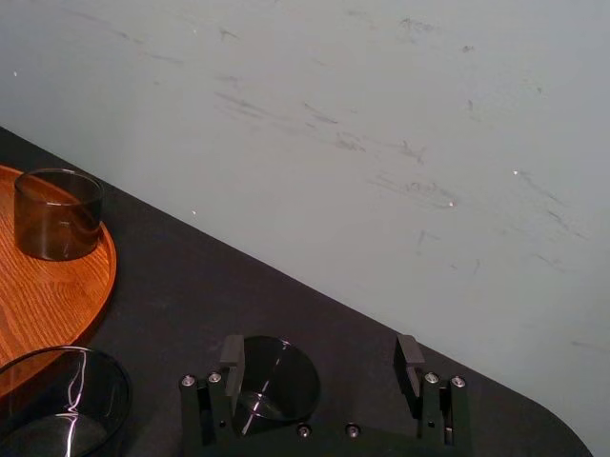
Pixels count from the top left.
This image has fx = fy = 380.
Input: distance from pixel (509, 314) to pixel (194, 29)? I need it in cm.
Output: Looks like 45.3 cm.
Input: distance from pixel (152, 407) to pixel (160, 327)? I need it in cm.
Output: Looks like 7.4 cm.
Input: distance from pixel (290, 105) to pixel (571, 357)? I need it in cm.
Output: Looks like 40.1 cm.
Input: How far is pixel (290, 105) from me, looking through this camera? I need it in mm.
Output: Roughly 393 mm from the viewpoint.
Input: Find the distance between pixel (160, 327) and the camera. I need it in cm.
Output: About 30.9 cm from the camera.
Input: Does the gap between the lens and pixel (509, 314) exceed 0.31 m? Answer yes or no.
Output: yes
